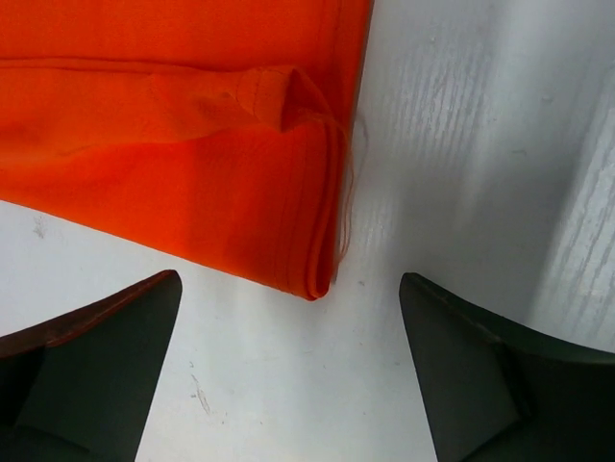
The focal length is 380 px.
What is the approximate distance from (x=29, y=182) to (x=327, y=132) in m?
0.218

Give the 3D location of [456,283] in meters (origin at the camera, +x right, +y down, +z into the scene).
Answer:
(0.058, 0.018, 0.142)

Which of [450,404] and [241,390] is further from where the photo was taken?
[241,390]

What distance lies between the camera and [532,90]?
0.114m

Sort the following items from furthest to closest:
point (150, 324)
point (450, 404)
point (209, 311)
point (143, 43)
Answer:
point (209, 311) > point (143, 43) > point (150, 324) > point (450, 404)

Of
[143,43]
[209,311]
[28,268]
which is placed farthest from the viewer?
[28,268]

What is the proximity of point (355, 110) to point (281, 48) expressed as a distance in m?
0.038

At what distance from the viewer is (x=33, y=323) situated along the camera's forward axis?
319 mm

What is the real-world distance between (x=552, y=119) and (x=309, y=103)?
0.079m

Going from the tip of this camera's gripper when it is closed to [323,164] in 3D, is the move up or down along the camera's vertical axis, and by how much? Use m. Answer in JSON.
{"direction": "up", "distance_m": 0.045}

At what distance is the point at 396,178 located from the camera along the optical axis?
142 mm

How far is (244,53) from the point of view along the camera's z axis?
0.152 metres

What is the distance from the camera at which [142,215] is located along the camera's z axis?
203 millimetres

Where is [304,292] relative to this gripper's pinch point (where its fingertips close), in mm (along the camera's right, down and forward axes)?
(6, 7, 13)

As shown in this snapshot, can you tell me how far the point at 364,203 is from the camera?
0.150 meters

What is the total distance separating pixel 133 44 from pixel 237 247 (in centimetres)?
10.8

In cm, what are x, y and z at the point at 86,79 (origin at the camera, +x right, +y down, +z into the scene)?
(-10.9, -7.9, 18.7)

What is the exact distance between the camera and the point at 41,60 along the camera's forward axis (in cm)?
20.4

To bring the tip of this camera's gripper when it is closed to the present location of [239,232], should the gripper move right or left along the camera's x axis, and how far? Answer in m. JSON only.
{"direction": "left", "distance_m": 0.024}

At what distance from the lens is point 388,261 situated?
152mm

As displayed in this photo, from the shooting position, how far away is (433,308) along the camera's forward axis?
11.1cm

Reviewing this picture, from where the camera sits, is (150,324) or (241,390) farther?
(241,390)

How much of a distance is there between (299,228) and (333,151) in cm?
3.5

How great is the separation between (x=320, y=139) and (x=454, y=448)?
10.9cm

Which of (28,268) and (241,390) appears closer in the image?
(241,390)

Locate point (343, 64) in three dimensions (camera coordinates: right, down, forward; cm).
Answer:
(1.4, -6.2, 13.5)

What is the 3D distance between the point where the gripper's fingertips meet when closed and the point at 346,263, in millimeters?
28
